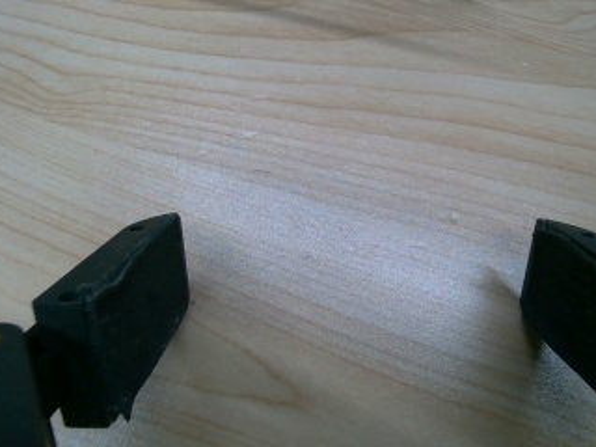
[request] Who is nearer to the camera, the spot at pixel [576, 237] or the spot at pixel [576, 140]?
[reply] spot at pixel [576, 237]
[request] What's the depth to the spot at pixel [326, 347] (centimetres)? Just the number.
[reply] 9.6
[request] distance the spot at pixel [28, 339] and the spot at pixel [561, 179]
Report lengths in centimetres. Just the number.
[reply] 13.1
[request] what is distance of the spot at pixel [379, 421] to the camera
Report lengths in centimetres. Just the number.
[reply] 8.8
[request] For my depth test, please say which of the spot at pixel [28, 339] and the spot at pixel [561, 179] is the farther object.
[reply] spot at pixel [561, 179]
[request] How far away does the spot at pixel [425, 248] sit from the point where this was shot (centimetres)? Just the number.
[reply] 10.6
